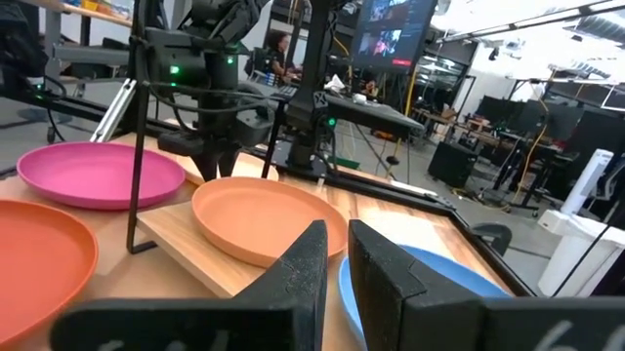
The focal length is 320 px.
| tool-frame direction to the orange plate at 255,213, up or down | Down |
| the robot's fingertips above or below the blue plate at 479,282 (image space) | Above |
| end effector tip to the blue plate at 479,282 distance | 12.1 inches |
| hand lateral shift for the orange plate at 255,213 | Left 3.2 inches |
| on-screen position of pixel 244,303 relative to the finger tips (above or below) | Below |
